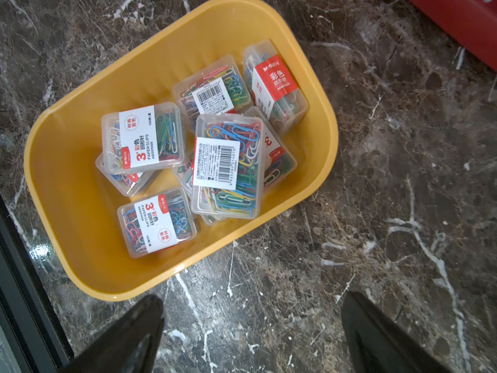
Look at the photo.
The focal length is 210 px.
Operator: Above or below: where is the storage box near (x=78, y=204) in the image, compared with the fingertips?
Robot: above
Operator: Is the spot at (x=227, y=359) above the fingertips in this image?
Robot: no
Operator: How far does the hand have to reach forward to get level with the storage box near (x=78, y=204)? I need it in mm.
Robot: 105 mm
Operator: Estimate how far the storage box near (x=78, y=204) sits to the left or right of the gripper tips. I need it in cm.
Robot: 16.7 cm to the left
